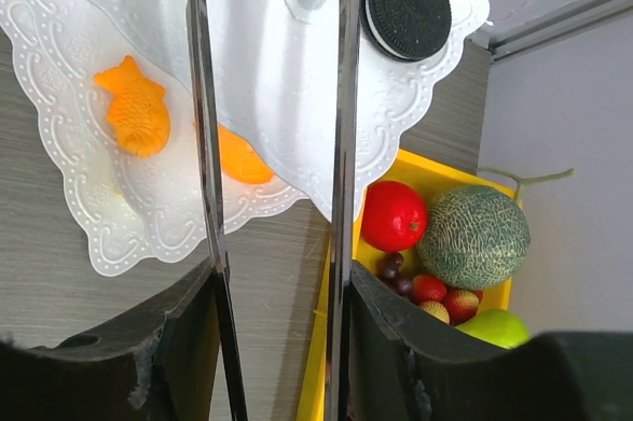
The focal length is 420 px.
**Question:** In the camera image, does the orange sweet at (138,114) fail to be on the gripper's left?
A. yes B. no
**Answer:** B

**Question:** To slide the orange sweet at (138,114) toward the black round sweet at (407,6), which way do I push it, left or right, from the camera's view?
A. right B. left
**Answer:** A

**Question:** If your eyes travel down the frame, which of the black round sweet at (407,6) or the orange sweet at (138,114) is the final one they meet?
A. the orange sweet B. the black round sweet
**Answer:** A

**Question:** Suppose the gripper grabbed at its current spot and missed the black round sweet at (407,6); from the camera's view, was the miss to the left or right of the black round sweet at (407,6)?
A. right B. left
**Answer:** B

